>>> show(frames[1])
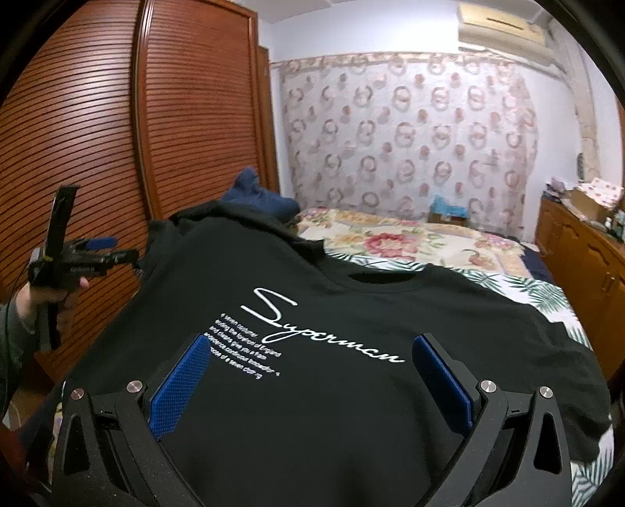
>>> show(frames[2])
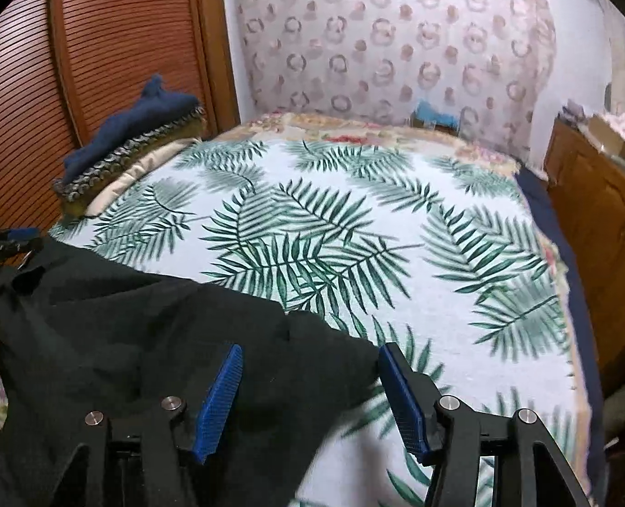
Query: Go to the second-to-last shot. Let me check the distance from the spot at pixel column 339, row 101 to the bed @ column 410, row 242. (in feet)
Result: Approx. 5.0 feet
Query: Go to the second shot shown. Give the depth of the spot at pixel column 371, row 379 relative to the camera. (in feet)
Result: Approx. 0.4 feet
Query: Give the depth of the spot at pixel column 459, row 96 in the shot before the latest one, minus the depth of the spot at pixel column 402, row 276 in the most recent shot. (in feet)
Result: 3.6 feet
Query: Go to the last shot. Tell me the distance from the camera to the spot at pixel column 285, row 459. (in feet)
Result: Approx. 0.3 feet
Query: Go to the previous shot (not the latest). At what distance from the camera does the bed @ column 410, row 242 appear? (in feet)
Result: Approx. 3.6 feet
